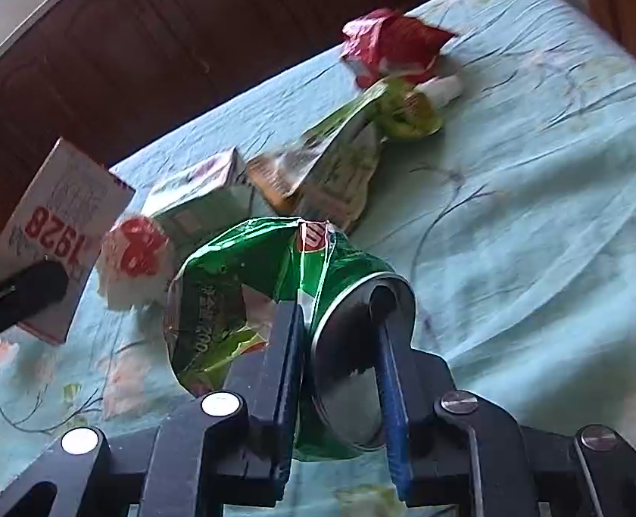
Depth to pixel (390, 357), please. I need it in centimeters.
Somewhere near 9 centimetres.
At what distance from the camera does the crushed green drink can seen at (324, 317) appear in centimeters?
Maybe 11 centimetres.
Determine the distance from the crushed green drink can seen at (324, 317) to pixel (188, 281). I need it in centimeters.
Roughly 5 centimetres in a straight line.
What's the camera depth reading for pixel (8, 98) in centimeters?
It's 122 centimetres away.
